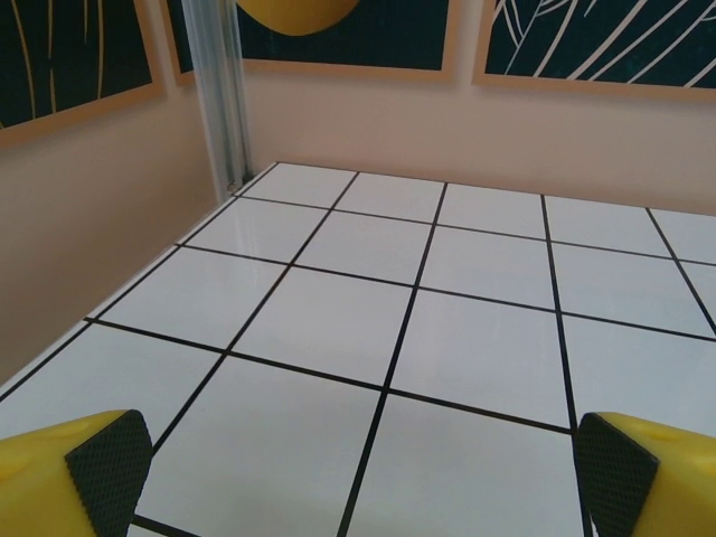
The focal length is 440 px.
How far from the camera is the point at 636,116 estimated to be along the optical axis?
410mm

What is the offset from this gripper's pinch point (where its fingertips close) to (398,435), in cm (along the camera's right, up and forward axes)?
(2.0, -4.9, 12.9)

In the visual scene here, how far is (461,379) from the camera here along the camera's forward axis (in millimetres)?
255

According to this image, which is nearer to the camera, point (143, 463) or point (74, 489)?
point (74, 489)

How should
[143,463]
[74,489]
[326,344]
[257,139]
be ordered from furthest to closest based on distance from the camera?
[257,139] → [326,344] → [143,463] → [74,489]

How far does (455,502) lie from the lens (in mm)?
195

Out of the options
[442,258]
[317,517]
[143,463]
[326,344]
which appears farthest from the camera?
[442,258]

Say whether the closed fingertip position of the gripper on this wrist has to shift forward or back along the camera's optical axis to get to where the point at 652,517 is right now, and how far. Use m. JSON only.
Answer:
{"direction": "back", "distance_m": 0.023}

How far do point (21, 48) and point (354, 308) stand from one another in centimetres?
27.4

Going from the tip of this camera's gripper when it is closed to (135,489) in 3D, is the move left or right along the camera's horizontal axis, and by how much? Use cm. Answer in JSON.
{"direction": "left", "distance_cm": 4.7}

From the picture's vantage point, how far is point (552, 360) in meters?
0.27

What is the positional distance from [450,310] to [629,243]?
195mm

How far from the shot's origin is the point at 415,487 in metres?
0.20

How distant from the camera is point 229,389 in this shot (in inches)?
9.72

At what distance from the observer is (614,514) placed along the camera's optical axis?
81mm

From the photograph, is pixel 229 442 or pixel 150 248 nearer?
pixel 229 442

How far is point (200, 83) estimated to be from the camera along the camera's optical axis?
448 millimetres

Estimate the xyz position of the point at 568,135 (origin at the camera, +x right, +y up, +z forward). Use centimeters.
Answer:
(21.1, 13.4, 43.5)

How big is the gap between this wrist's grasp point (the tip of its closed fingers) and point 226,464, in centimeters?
14.3

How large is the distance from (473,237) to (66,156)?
0.33 meters

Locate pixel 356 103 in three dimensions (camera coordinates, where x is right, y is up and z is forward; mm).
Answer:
(0, 179, 473)

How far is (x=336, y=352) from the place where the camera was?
272 mm

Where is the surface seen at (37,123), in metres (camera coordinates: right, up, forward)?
(-0.217, 0.101, 0.299)

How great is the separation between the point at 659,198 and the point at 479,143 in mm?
189

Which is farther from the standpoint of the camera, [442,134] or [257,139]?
[257,139]

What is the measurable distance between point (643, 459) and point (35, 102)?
376 mm

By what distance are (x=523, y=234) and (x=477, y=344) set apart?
0.16m
